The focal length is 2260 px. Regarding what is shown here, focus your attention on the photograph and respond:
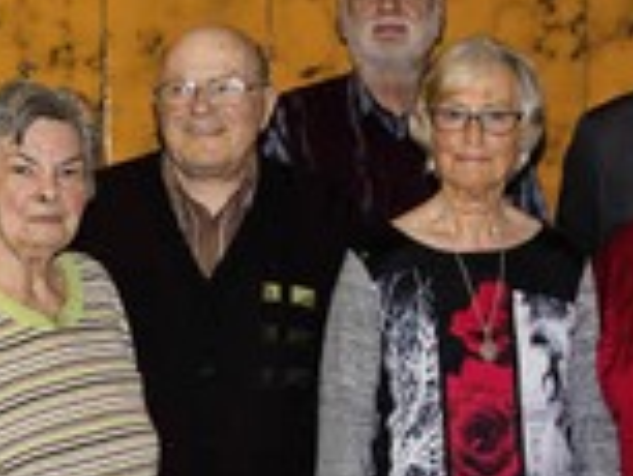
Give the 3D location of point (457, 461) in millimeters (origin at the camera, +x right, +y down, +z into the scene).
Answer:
(192, 311, 3205)

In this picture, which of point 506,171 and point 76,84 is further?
point 76,84

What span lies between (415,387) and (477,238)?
0.77 feet

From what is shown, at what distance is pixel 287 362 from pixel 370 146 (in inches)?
38.5

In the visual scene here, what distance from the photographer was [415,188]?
13.5 feet

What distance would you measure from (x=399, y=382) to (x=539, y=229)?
0.32 metres

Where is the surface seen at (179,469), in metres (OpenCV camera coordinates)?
(-0.20, 0.34, 3.31)

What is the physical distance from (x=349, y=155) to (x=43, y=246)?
4.28 feet

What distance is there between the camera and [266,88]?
3.40 meters

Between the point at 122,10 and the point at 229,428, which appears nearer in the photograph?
the point at 229,428

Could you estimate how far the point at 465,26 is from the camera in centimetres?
513

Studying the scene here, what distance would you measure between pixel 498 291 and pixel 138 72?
180 centimetres

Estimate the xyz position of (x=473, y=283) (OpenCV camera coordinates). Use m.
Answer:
(0.22, 0.06, 3.23)

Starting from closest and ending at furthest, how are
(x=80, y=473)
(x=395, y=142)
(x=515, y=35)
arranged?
(x=80, y=473)
(x=395, y=142)
(x=515, y=35)

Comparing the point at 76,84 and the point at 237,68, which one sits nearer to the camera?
the point at 237,68

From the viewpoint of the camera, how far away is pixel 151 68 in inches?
192

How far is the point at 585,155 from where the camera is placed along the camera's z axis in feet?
14.9

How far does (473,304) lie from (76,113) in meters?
0.62

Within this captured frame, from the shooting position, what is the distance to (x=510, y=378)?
322 cm

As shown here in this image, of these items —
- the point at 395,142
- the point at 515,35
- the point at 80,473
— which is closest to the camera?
the point at 80,473

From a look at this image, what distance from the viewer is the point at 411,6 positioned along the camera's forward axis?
447cm

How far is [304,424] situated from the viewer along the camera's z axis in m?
3.35

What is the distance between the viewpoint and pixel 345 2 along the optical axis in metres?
4.58
